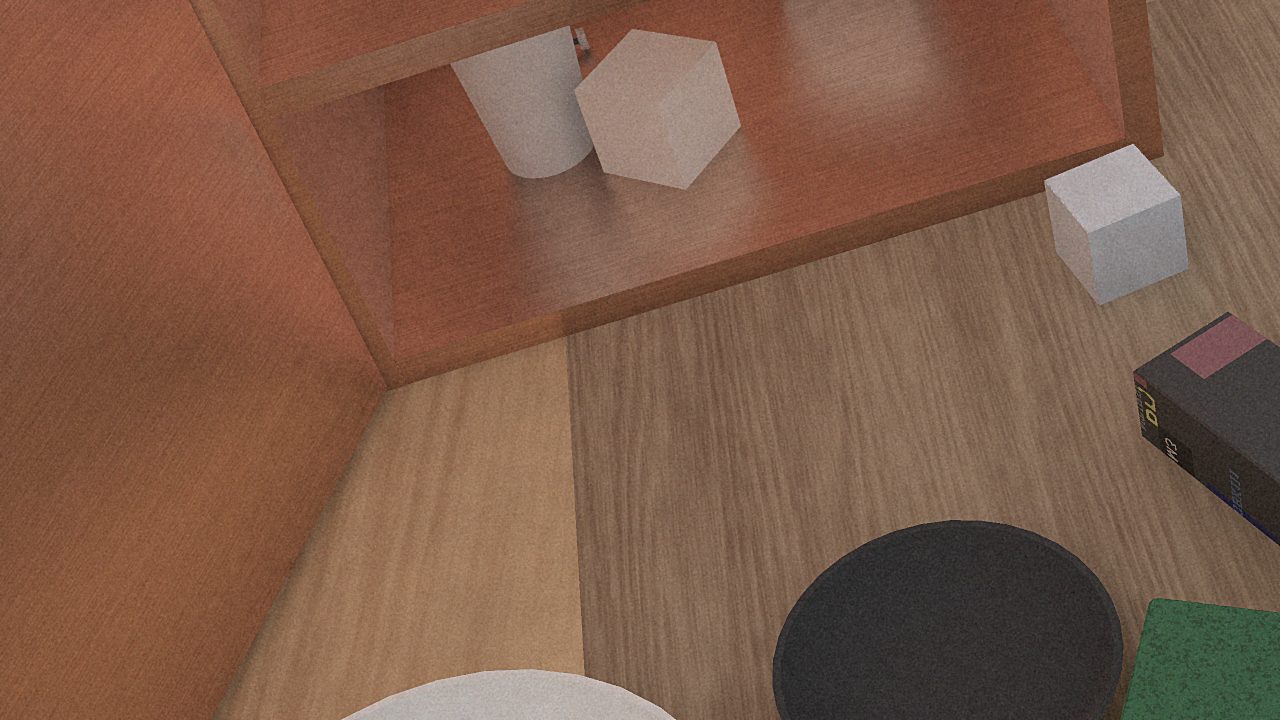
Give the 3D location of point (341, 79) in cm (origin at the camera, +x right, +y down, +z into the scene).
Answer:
(-12.0, -11.3, 75.7)

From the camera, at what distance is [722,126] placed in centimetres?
90.0

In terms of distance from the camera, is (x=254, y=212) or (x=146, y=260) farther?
(x=254, y=212)

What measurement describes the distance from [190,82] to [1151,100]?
0.405m

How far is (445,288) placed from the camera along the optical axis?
2.900ft

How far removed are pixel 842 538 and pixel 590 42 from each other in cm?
38.2

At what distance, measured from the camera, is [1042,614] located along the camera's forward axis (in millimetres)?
662

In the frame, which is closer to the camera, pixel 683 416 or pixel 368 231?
pixel 683 416

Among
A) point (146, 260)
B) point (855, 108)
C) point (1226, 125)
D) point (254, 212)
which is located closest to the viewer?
point (146, 260)

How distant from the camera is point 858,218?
83.7 centimetres

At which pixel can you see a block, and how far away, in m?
(1117, 224), 0.753 m

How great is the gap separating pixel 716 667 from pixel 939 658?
0.084 m

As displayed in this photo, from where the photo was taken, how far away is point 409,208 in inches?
37.00

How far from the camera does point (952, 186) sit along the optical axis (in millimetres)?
835

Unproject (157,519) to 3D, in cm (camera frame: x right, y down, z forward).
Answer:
(-18.3, 6.0, 71.2)

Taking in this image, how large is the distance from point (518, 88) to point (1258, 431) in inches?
15.23

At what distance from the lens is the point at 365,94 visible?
97.4 centimetres

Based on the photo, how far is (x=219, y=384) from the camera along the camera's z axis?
74.6 centimetres
